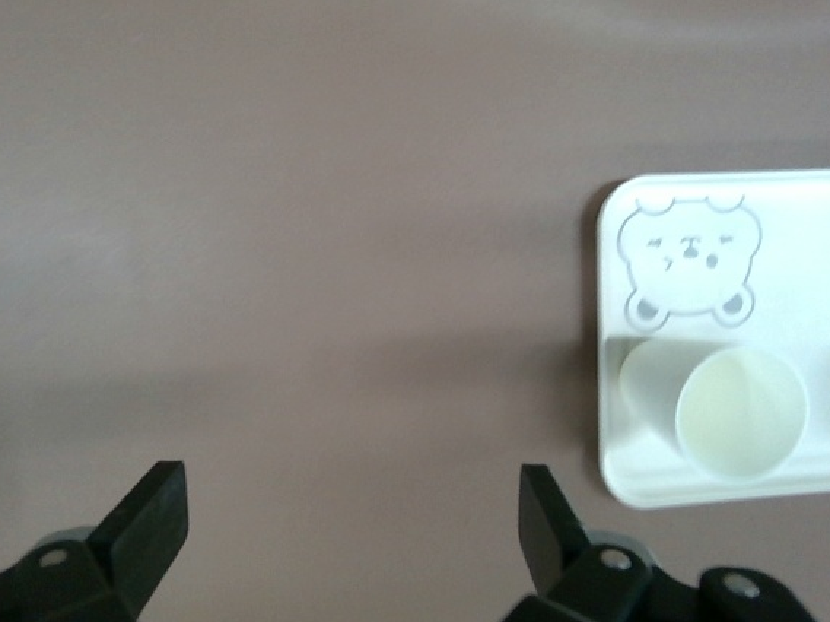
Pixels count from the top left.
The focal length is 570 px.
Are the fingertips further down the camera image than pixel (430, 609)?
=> no
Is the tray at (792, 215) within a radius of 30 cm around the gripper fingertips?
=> no
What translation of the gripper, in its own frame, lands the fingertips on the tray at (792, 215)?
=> 28.7 cm to the right, then 8.7 cm up, then 22.9 cm forward
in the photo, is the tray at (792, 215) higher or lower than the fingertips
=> higher
